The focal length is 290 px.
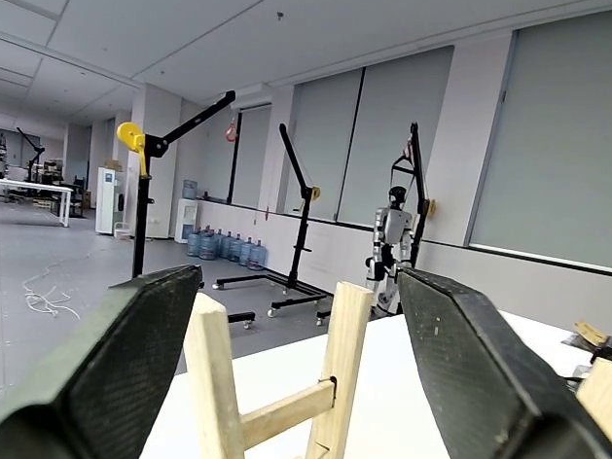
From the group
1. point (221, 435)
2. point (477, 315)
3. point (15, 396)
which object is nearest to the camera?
point (15, 396)

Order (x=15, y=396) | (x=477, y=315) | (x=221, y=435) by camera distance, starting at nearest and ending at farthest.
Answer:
(x=15, y=396) → (x=477, y=315) → (x=221, y=435)

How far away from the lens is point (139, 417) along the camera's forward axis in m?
0.061

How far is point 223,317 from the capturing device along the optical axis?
0.137m

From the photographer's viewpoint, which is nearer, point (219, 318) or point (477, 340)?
point (477, 340)

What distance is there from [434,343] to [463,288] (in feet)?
0.051

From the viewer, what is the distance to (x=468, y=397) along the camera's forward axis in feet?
0.191

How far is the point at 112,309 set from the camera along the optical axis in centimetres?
6.1

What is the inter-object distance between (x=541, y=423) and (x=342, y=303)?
0.156 m

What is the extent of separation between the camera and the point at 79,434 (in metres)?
0.046

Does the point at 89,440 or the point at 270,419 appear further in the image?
the point at 270,419

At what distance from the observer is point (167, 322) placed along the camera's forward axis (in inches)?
3.00

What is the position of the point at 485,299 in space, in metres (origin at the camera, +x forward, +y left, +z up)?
(0.067, -0.041, -0.016)

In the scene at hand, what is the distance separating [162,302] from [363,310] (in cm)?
14.3

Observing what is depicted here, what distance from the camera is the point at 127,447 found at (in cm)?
5.7

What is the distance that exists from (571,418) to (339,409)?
18.3 centimetres

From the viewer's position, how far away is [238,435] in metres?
0.140

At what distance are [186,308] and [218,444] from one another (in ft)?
0.299

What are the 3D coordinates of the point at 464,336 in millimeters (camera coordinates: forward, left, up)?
(61, -33, -23)

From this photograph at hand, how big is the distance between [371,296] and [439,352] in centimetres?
12.3

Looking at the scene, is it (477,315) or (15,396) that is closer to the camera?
(15,396)

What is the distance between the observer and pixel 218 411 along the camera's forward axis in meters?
0.132

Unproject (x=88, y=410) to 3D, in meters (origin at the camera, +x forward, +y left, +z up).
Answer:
(0.048, 0.037, -0.031)
